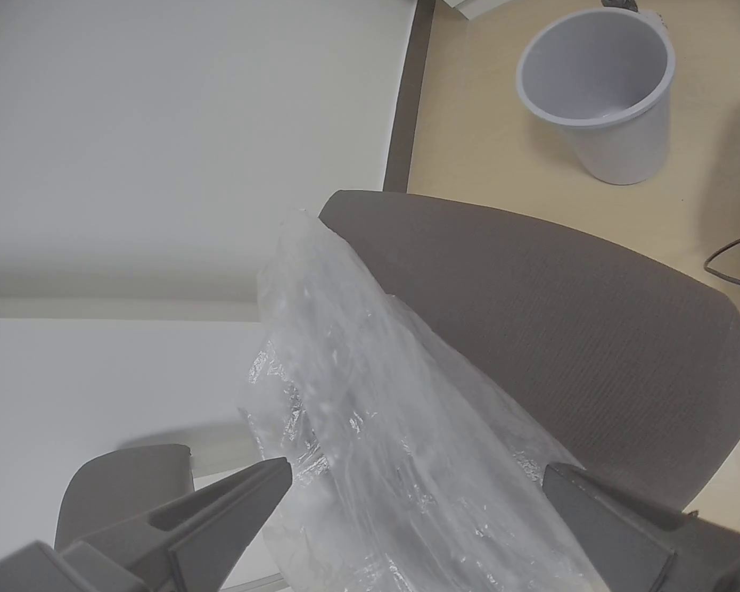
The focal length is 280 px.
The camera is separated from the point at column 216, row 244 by 624 millimeters.
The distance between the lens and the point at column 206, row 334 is 381 millimeters.
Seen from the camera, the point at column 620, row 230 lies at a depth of 372 millimeters.
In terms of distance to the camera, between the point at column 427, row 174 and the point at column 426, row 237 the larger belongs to the point at column 427, row 174.
